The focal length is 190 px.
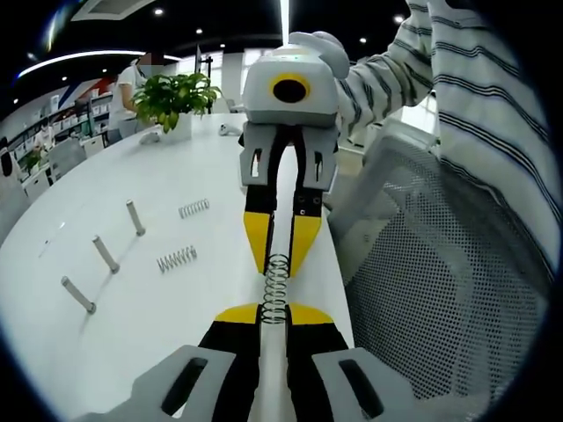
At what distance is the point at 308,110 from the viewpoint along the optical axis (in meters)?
0.12

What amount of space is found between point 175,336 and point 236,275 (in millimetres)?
98

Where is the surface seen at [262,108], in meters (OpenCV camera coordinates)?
(-0.011, -0.086, 0.127)

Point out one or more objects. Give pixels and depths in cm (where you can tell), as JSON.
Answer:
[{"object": "mesh chair", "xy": [422, 264]}, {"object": "potted plant", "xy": [175, 95], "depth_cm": 51.2}, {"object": "spring", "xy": [275, 285], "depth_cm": 13.1}]

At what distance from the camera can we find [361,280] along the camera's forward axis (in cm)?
21.6

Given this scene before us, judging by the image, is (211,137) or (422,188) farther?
(211,137)

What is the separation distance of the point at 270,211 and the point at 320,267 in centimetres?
11.7

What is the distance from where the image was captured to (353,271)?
0.784ft

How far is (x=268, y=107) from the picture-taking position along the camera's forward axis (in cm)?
12.5

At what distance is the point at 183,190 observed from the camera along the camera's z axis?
345 millimetres

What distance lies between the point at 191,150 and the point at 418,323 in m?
0.71

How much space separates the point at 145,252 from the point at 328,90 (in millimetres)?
275

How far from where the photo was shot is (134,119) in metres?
0.99

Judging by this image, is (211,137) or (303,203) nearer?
(303,203)

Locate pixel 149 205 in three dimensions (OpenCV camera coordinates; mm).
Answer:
(-241, -25, 294)

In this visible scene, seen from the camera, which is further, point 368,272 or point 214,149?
point 214,149

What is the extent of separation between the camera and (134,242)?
0.715 ft

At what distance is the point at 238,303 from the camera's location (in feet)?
0.56
